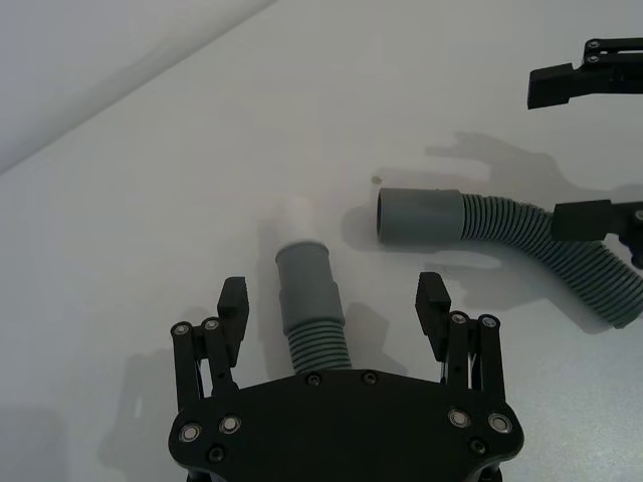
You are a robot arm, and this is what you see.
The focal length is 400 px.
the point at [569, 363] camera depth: 17.3 cm
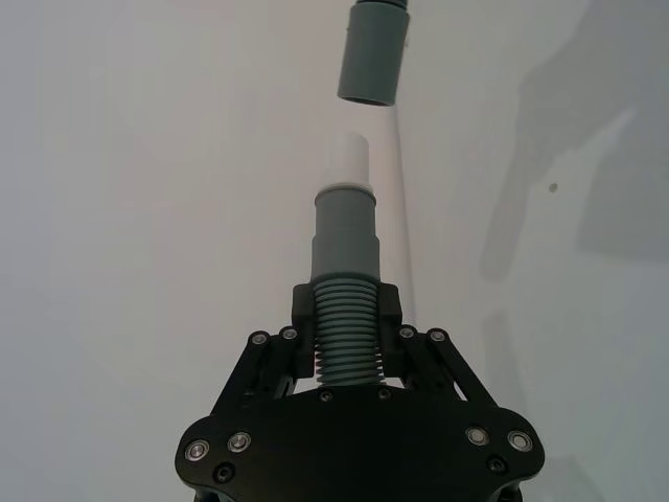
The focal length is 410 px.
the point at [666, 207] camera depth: 16.1 cm
